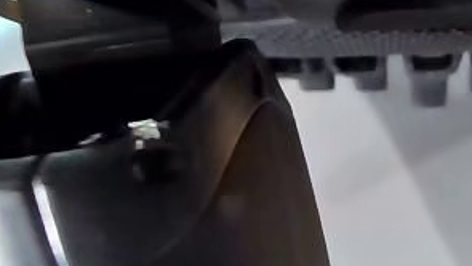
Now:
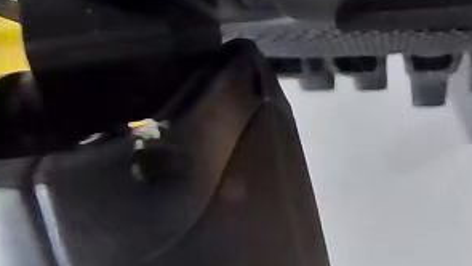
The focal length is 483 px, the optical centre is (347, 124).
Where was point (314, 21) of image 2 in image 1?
on the gripper
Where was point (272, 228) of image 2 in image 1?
on the gripper
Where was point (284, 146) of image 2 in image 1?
on the gripper
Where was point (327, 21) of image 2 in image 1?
on the gripper
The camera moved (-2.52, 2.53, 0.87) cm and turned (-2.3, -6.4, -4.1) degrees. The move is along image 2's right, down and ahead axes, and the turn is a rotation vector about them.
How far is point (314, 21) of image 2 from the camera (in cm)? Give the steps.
In image 1: it moves with the camera, so can't triangulate
Estimated depth ~ 7.4 cm
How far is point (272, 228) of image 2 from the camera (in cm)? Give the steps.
In image 1: it moves with the camera, so can't triangulate
Estimated depth ~ 6.9 cm
